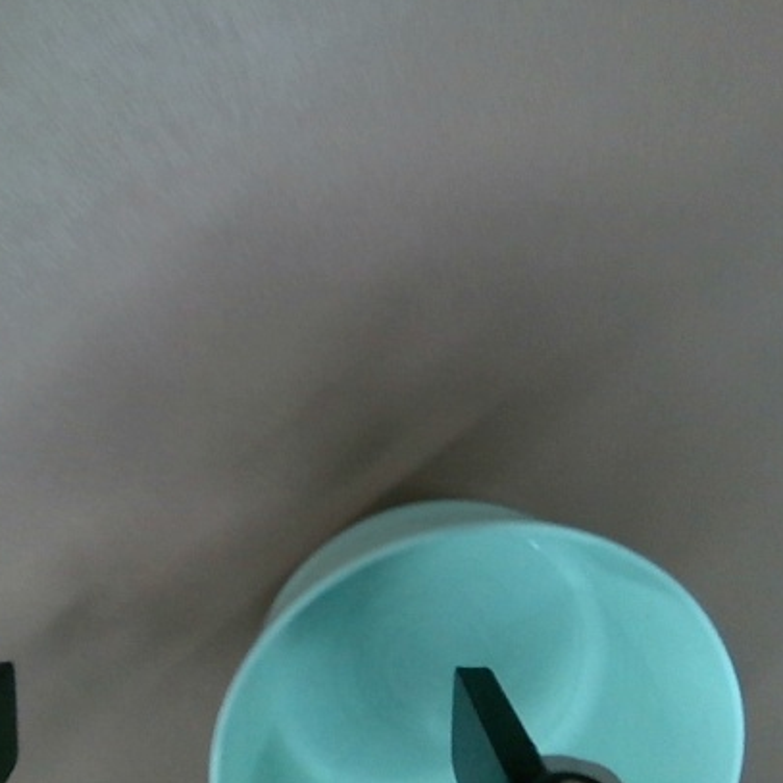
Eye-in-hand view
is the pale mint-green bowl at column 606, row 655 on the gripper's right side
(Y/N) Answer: Y
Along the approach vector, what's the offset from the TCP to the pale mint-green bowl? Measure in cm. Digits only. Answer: 3
